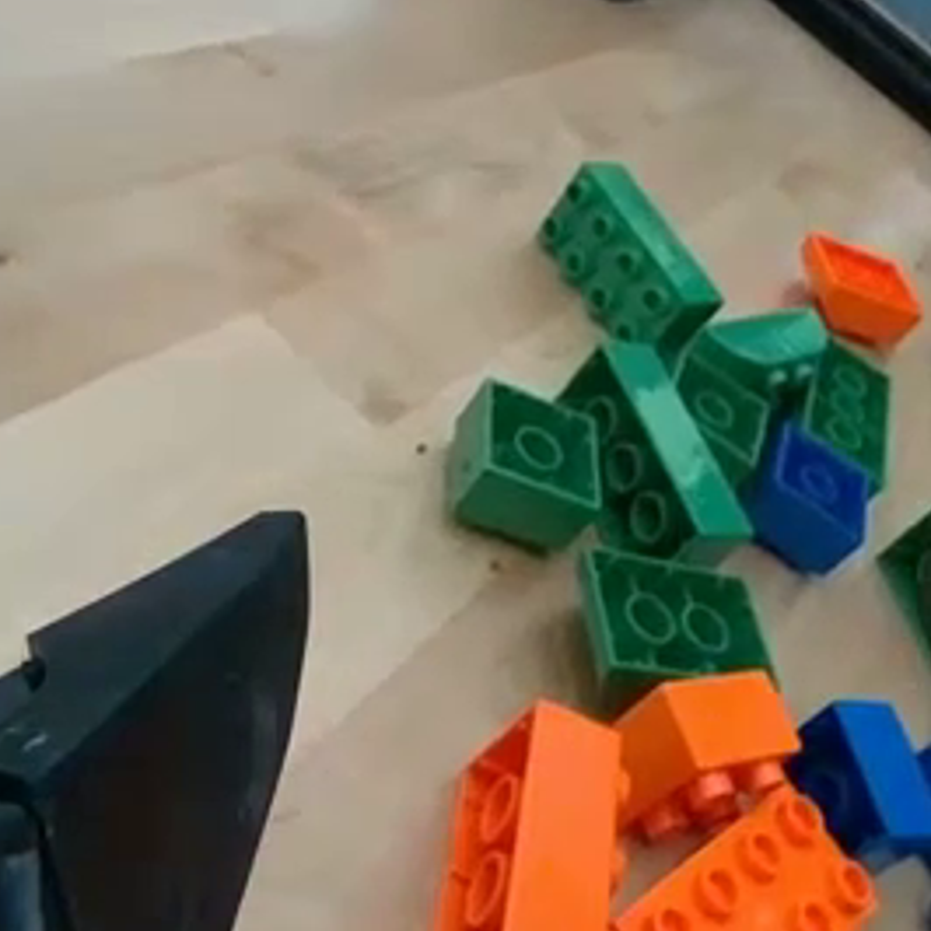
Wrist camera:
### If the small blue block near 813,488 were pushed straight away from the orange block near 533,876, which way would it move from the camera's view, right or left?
Right

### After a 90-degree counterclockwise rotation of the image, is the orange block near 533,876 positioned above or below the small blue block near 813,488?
Below

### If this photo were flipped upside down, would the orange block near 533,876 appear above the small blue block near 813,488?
Yes

